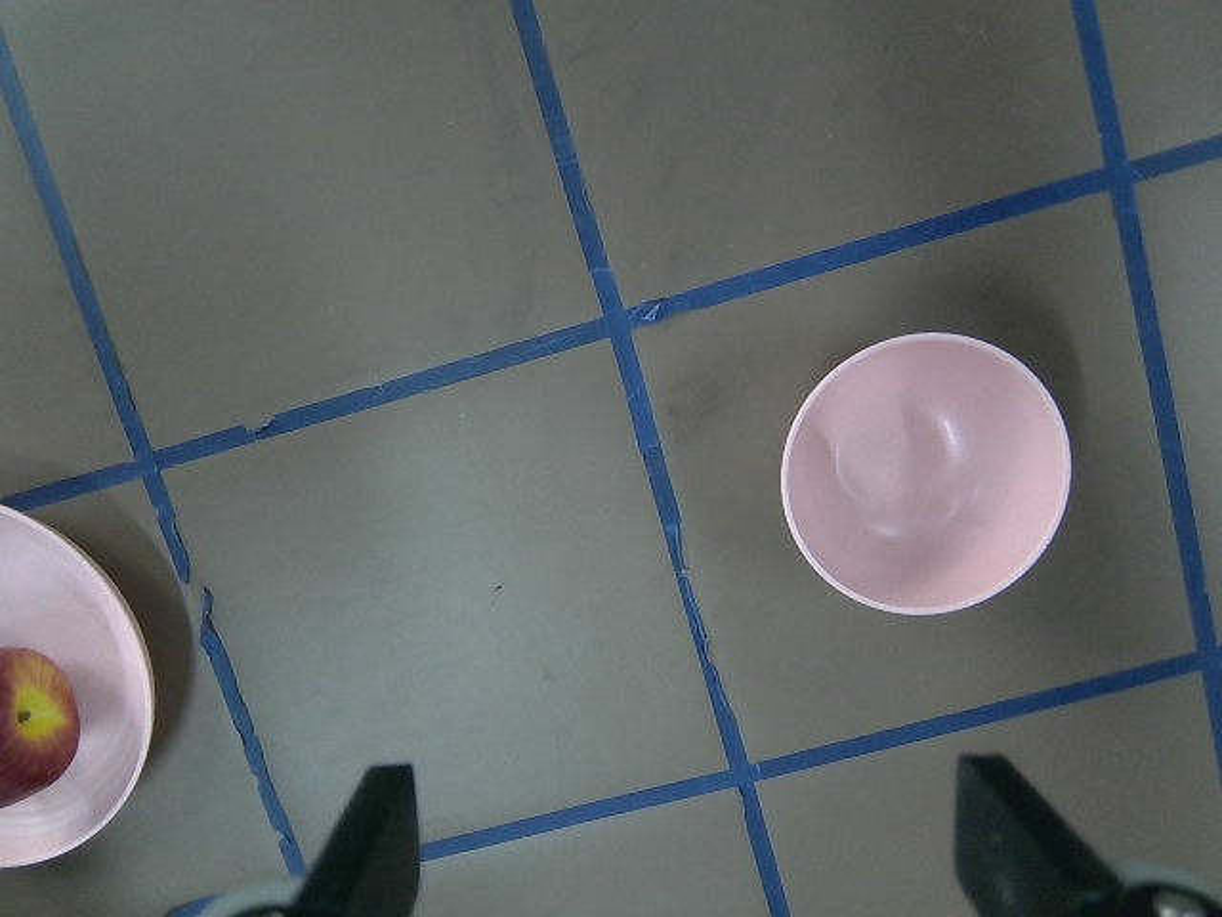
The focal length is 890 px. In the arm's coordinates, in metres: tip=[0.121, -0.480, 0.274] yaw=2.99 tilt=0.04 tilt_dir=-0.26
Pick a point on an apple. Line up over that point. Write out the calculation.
Apple: at (41, 721)
Going straight down, the gripper lands at: (668, 524)
Error right in the picture: about -0.299 m
Error up in the picture: about -0.084 m
Picture right, in the arm's axes = (cos(yaw), sin(yaw)) = (cos(2.99), sin(2.99)) = (-0.989, 0.151)
Picture up, in the arm's axes = (-sin(yaw), cos(yaw)) = (-0.151, -0.989)
Move = error right * picture right + error up * picture up = -0.299 * (-0.989, 0.151) + (-0.084) * (-0.151, -0.989) = (0.308, 0.038) m
New position = tip + move = (0.121, -0.480) + (0.308, 0.038) = (0.429, -0.442) m
Distance to move = sqrt(0.308^2 + 0.038^2) = 0.310 m
Lined up already (within 0.02 m)? 0.310 >= 0.02, so no
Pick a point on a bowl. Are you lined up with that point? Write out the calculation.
Bowl: at (927, 449)
Going straight down, the gripper lands at: (668, 524)
Error right in the picture: about 0.121 m
Error up in the picture: about 0.034 m
Picture right, in the arm's axes = (cos(yaw), sin(yaw)) = (cos(2.99), sin(2.99)) = (-0.989, 0.151)
Picture up, in the arm's axes = (-sin(yaw), cos(yaw)) = (-0.151, -0.989)
Move = error right * picture right + error up * picture up = 0.121 * (-0.989, 0.151) + 0.034 * (-0.151, -0.989) = (-0.125, -0.015) m
New position = tip + move = (0.121, -0.480) + (-0.125, -0.015) = (-0.004, -0.495) m
Distance to move = sqrt((-0.125)^2 + (-0.015)^2) = 0.126 m
Lined up (within 0.02 m)? 0.126 >= 0.02, so no
